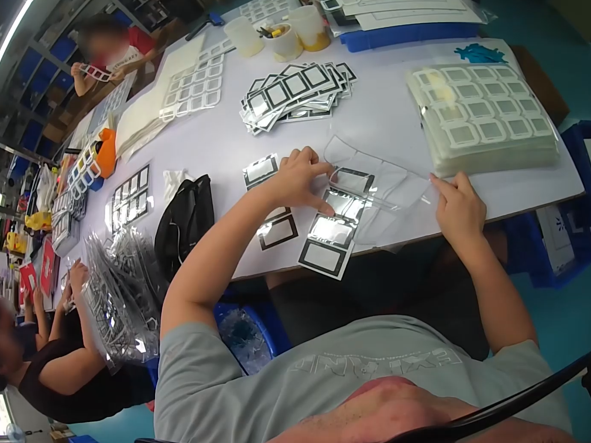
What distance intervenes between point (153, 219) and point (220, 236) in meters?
0.363

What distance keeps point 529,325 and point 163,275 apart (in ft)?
2.517

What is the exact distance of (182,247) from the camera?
1.860ft

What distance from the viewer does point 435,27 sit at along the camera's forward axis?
1.622 ft

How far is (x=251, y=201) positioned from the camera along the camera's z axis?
0.440 metres

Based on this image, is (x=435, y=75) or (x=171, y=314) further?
(x=435, y=75)

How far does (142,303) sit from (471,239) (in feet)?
2.218

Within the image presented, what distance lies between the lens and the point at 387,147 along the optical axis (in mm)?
504

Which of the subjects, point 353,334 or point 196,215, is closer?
point 353,334

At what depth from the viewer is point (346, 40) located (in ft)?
1.890

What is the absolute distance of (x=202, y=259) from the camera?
1.318 ft

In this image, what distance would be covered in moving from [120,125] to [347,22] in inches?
37.51

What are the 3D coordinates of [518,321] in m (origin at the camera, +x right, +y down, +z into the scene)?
(0.374, 0.163, 0.299)

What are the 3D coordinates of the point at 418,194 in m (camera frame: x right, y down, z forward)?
(0.227, -0.052, 0.449)

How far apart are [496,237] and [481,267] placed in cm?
31.2

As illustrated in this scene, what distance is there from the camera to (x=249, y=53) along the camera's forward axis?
0.773 metres

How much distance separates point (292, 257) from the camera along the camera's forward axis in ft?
1.655

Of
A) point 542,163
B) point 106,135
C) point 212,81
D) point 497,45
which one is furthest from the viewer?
point 106,135

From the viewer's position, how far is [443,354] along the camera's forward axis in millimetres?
302

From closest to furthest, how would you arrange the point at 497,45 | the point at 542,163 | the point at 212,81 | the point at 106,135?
the point at 542,163 < the point at 497,45 < the point at 212,81 < the point at 106,135

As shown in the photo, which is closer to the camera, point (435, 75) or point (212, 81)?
point (435, 75)

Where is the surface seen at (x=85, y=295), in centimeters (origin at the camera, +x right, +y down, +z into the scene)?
(-63.1, 20.4, 57.4)

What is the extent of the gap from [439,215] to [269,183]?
29.9 centimetres
